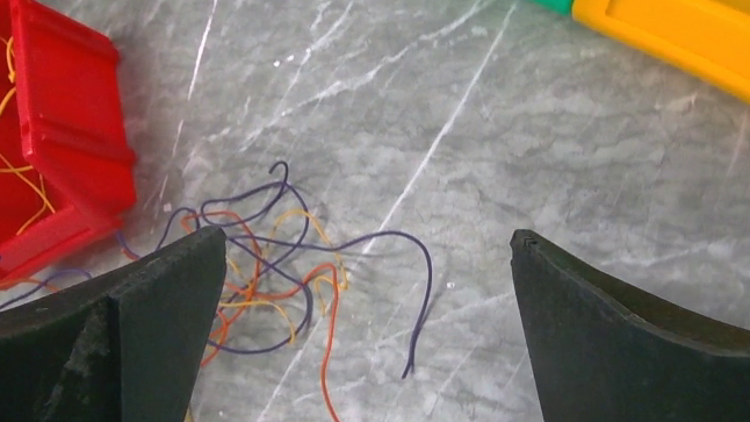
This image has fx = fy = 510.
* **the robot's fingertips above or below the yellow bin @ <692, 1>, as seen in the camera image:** below
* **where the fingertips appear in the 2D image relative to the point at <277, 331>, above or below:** above
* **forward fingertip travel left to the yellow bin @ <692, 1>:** 9.3cm
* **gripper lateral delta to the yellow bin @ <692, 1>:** right by 12.3cm
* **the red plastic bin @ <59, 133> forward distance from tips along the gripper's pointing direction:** 13.4cm
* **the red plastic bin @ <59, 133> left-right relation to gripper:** left
